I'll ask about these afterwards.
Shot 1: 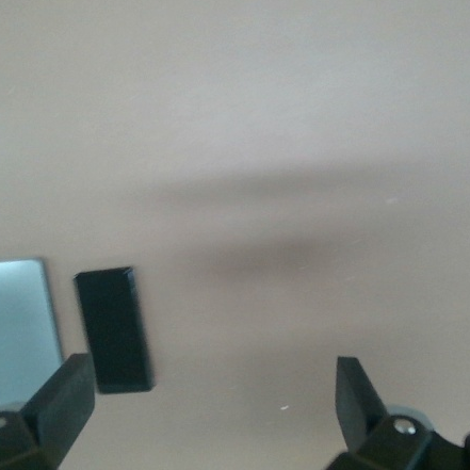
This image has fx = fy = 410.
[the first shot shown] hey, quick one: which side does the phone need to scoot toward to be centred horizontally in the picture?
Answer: right
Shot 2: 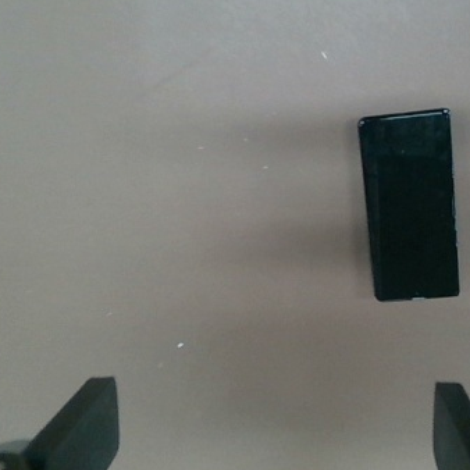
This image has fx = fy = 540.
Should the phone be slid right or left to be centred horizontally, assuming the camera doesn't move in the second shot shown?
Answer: left
